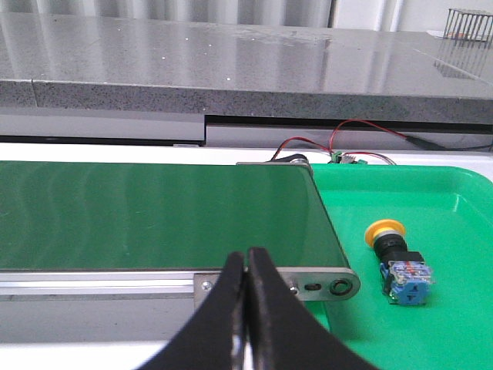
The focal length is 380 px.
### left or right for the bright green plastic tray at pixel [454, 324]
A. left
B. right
B.

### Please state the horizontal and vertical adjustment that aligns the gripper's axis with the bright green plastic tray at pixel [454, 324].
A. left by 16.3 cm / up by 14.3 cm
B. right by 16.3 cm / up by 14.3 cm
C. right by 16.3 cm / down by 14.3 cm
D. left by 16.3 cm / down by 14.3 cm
C.

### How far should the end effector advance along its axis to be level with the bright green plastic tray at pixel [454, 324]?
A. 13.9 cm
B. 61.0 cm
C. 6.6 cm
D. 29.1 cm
A.

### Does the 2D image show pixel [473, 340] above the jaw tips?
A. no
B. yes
A.

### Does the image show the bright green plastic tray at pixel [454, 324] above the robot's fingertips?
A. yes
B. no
B.

